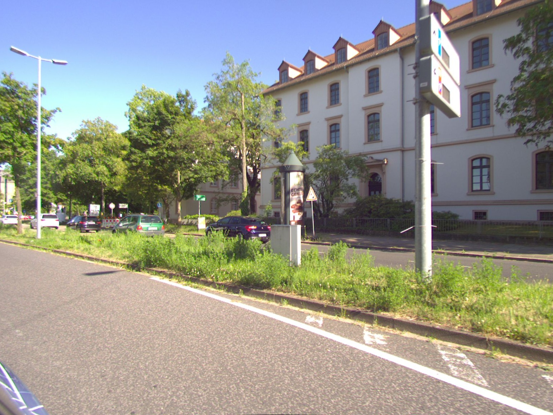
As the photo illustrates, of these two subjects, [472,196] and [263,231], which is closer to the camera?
[263,231]

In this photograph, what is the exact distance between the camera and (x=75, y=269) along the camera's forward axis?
9195 millimetres

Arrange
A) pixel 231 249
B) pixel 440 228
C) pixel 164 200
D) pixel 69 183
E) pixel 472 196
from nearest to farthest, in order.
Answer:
1. pixel 231 249
2. pixel 440 228
3. pixel 472 196
4. pixel 164 200
5. pixel 69 183

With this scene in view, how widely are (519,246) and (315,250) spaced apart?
12.1m

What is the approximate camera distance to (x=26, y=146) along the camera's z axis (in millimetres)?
20350

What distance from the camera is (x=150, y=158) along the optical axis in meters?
29.4

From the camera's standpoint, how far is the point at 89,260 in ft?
34.2

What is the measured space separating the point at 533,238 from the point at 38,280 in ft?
61.4

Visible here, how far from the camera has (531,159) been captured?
66.6ft

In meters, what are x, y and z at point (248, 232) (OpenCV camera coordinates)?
(-1.38, 1.21, 17.26)

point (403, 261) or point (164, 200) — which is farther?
point (164, 200)

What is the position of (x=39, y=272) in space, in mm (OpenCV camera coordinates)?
(-6064, 1616, 8930)

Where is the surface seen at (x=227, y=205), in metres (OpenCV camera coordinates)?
(-5.96, -0.19, 42.47)

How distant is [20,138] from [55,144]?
172cm

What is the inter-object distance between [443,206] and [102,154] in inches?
1811

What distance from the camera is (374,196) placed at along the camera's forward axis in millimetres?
27511

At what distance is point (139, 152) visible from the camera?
31.7m

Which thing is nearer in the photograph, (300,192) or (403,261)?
(403,261)

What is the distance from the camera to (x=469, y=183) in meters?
22.6

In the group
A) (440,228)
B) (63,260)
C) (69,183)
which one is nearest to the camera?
(63,260)

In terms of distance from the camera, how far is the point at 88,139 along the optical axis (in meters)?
51.0

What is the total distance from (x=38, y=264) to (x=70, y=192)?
58128 mm

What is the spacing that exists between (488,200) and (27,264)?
24047 mm
